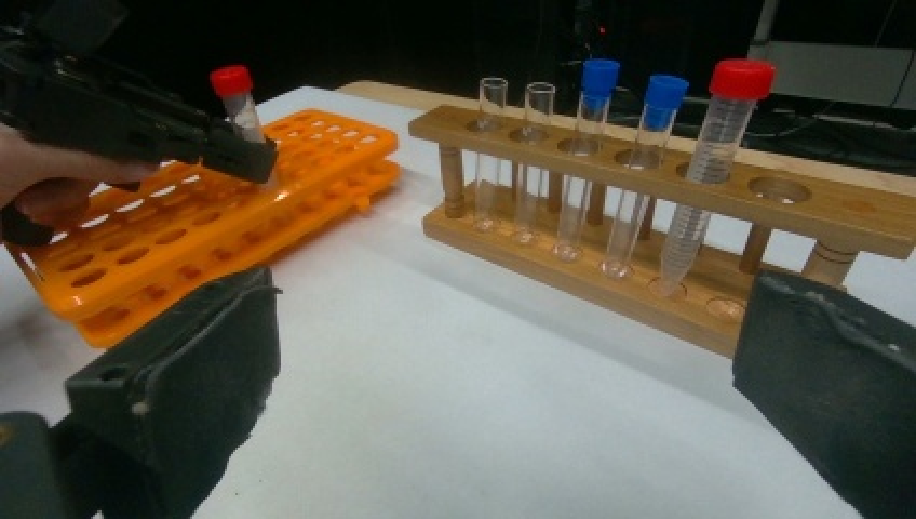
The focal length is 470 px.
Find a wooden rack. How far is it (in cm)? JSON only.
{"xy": [856, 219], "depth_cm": 17.5}
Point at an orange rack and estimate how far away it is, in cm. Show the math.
Location: (163, 236)
Edge pixels: (43, 301), (371, 126)
Size in the image = sqrt((371 - 43)^2 + (301 - 126)^2) = 372 px
Actual size ≈ 23.9 cm
Distance from the camera = focal length * actual size / size in the image = 470 * 23.9 / 372 = 30.2 cm
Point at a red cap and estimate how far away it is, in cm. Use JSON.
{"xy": [742, 76], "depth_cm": 17.8}
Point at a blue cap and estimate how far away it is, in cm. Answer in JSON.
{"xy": [599, 70], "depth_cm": 21.5}
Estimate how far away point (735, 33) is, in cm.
155.4
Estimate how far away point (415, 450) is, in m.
0.208
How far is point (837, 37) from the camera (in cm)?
148.8
